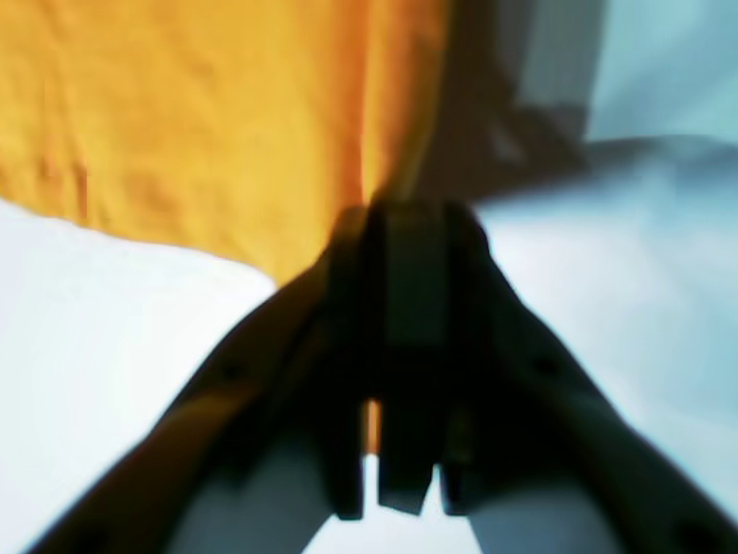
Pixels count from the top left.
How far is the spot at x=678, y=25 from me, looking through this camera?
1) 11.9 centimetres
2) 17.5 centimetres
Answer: 1)
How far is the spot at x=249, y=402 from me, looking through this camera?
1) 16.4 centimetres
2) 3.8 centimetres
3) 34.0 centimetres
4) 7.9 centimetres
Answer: 4)
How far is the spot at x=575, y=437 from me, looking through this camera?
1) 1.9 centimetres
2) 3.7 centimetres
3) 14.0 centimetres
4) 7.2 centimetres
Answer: 4)
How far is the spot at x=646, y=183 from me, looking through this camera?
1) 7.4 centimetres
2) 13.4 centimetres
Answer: 2)
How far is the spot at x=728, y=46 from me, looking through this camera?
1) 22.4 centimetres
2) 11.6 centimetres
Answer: 2)
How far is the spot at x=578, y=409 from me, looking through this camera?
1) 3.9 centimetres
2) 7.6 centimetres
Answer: 2)
